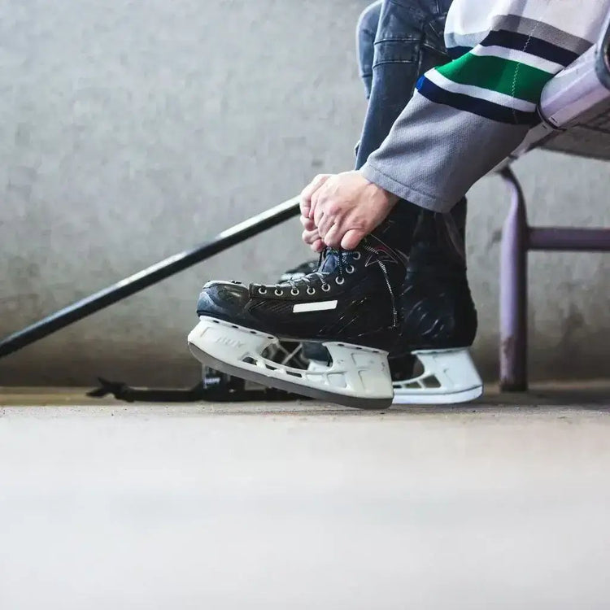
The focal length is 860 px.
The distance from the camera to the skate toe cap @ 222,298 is 111.7 centimetres.
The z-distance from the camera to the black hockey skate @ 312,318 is 112.9 centimetres.
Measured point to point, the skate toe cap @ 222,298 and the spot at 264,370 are 10.8 centimetres apart.
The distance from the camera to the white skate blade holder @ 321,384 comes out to 114.3 centimetres.
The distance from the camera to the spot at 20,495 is 77.1 centimetres.
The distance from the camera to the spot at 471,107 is 100.9 centimetres.
